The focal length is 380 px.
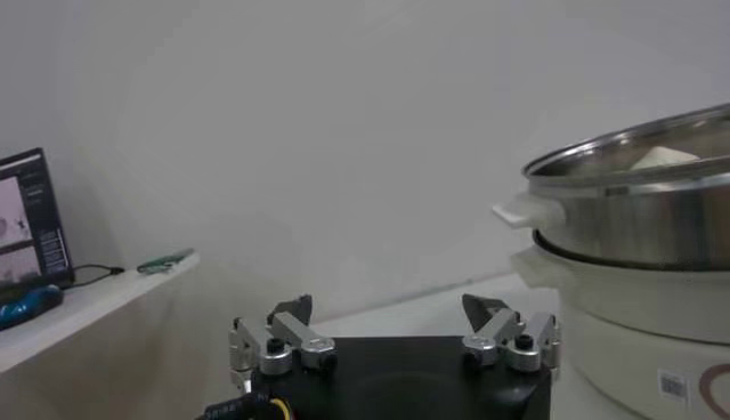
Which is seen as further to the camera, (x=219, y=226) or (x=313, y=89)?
(x=219, y=226)

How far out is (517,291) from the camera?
24.17 inches

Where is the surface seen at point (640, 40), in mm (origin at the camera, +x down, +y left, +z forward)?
(-284, -448, 610)

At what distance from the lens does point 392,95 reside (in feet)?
2.169

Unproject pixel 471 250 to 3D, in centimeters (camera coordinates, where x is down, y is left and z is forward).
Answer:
(6.8, -19.1, 69.5)

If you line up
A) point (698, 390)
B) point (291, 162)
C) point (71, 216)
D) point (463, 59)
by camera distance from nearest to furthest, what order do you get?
point (698, 390) < point (463, 59) < point (291, 162) < point (71, 216)

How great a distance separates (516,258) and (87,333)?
34.70 inches

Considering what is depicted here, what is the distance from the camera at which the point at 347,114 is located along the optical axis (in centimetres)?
67.4

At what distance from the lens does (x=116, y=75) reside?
2.298 feet

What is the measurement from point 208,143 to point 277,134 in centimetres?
13.7

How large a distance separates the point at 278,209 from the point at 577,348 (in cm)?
53.2

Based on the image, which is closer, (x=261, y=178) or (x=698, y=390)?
(x=698, y=390)

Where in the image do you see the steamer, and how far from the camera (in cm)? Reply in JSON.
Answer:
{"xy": [639, 210], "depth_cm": 25.5}

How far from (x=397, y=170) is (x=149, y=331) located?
614 millimetres

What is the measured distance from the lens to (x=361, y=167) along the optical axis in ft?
2.254

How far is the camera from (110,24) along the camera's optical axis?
68.8cm

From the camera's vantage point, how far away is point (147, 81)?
0.697 metres

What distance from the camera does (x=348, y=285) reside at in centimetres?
72.7
